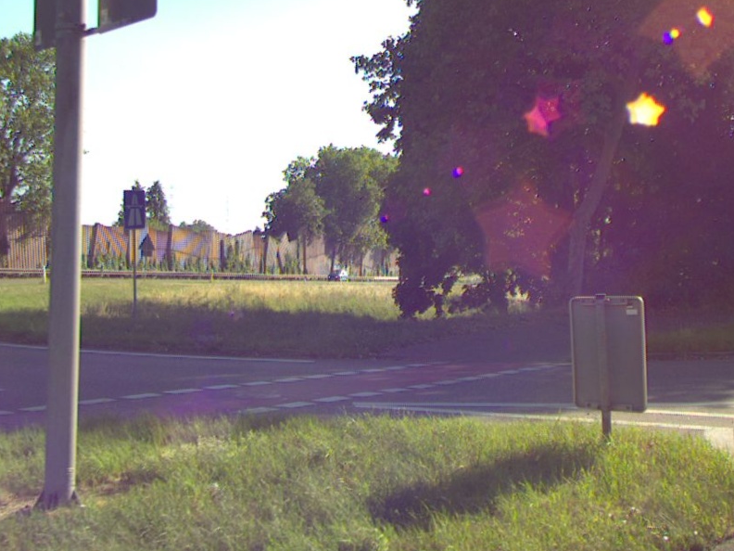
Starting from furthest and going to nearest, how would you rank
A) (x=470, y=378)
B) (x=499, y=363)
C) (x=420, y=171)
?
1. (x=420, y=171)
2. (x=499, y=363)
3. (x=470, y=378)

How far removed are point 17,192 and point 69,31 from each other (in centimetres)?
6623

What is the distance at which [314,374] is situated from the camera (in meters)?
13.1

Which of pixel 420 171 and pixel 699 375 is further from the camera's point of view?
pixel 420 171

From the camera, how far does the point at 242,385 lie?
11.6 metres

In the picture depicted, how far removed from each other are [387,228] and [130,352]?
2171 cm

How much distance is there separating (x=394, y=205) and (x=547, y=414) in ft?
90.2

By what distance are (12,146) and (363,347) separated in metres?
50.7

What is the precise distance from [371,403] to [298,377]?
3.05 m

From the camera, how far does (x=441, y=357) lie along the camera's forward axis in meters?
16.7

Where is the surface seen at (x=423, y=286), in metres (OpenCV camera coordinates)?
(2.01, 0.37, 34.36)

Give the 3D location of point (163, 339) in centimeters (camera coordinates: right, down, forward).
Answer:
(-400, 120, 1781)

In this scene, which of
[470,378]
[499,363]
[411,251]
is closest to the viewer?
[470,378]

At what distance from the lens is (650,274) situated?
28.3m

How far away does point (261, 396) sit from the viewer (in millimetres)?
10503

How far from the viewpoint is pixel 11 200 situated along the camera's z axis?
2521 inches

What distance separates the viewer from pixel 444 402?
10236mm

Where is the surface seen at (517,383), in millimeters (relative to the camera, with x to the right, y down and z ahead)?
(1967, 1376, 12427)

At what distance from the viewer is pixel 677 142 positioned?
2845 centimetres

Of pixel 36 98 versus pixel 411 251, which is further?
pixel 36 98

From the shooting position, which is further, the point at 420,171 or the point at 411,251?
the point at 411,251

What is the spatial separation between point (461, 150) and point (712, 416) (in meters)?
15.2

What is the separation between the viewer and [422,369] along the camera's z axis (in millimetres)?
14198
